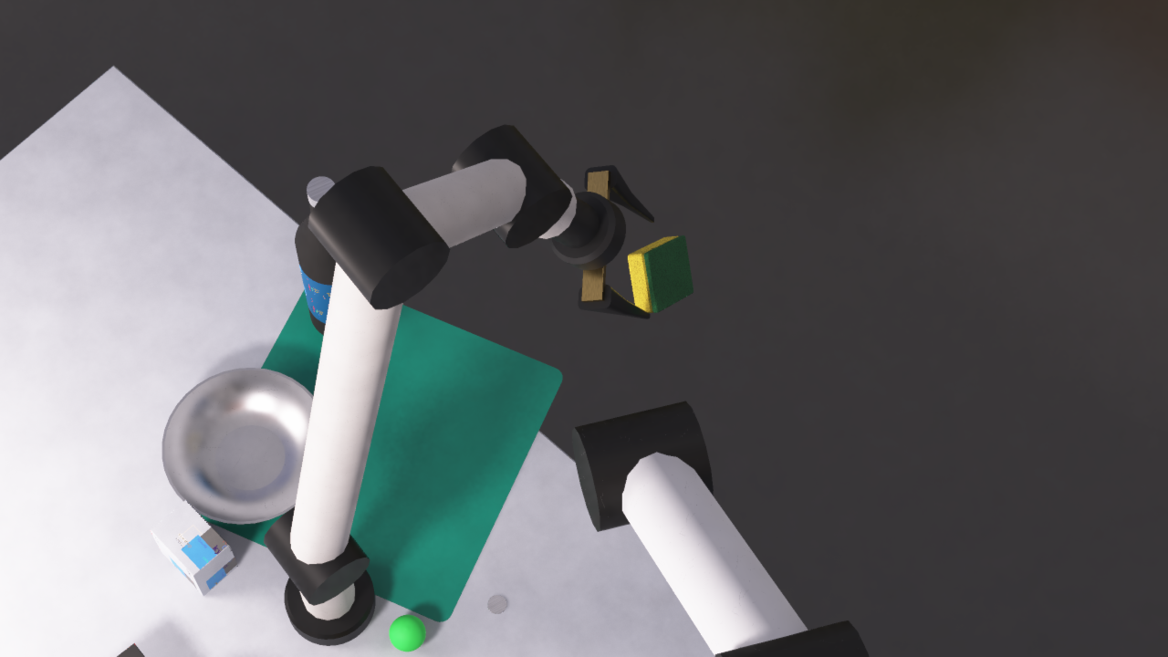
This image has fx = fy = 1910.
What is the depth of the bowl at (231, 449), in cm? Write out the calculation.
True span ≈ 17.9 cm
Edges: (220, 521), (246, 367)
Span in pixels = √((246 - 220)² + (521 - 367)²) = 156 px
Depth = focal length · true span / span in pixels = 1910 · 17.9 / 156 = 219.2 cm
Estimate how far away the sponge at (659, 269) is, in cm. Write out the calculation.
True span ≈ 6.6 cm
Edges: (655, 242), (666, 307)
Span in pixels = √((666 - 655)² + (307 - 242)²) = 66 px
Depth = focal length · true span / span in pixels = 1910 · 6.6 / 66 = 191.0 cm
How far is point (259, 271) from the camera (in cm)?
225.5
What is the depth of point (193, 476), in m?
2.132
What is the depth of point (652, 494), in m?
1.531
